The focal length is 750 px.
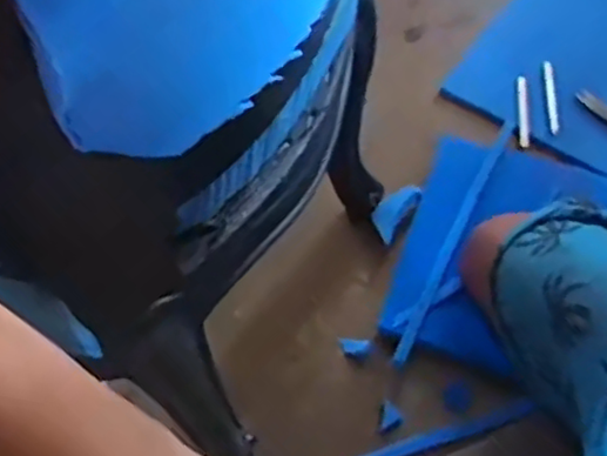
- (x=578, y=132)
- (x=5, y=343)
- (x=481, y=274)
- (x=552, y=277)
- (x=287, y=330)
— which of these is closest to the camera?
(x=5, y=343)

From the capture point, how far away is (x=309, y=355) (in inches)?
34.86

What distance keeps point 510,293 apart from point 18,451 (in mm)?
625

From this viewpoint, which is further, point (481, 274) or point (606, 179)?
point (606, 179)

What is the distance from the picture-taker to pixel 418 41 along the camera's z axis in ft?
3.716

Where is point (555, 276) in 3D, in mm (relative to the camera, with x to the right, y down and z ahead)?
(241, 47, 712)

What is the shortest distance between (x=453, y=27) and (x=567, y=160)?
11.17 inches

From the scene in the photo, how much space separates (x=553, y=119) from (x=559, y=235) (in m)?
0.308

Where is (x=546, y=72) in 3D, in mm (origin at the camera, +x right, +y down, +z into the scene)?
(338, -216, 1032)

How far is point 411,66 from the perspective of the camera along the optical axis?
1.111 meters

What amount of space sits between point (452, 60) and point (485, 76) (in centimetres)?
8.1

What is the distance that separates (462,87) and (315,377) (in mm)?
464

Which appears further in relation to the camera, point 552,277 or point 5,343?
point 552,277

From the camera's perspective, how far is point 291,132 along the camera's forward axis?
51.0 centimetres

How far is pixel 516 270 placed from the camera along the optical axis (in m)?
0.753

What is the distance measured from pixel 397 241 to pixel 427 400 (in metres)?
0.194

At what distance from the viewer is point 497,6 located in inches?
43.93

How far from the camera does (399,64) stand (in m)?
1.114

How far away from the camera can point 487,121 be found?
1.040 m

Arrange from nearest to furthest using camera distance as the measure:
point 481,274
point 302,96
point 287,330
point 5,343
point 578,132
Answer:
point 5,343, point 302,96, point 481,274, point 287,330, point 578,132

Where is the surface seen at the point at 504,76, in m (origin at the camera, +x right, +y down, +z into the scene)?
(0.284, -0.213, 1.051)

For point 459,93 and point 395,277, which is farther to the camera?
point 459,93

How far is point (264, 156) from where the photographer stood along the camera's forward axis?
0.494 meters
